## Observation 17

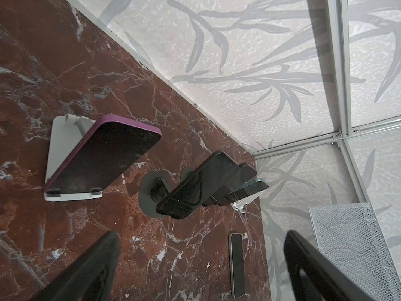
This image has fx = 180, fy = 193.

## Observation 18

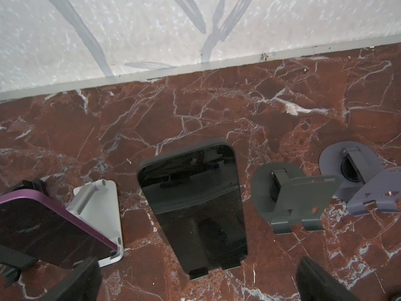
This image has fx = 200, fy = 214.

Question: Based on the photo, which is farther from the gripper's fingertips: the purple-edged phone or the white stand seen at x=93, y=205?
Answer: white stand

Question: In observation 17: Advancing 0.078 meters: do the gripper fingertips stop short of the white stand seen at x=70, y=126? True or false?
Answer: true

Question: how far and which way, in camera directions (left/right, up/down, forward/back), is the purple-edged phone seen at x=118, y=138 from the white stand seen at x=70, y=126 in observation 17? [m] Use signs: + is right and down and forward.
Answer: (0.105, 0.016, -0.081)

